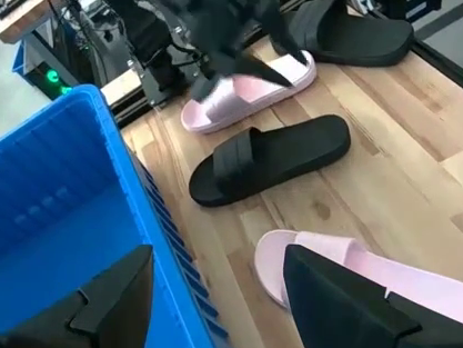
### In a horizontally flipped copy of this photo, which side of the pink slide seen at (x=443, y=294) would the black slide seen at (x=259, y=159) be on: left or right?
right

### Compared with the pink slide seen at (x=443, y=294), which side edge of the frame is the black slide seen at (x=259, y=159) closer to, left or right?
left

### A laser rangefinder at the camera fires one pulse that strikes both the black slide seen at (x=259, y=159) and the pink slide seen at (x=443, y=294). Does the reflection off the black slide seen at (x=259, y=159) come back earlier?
no

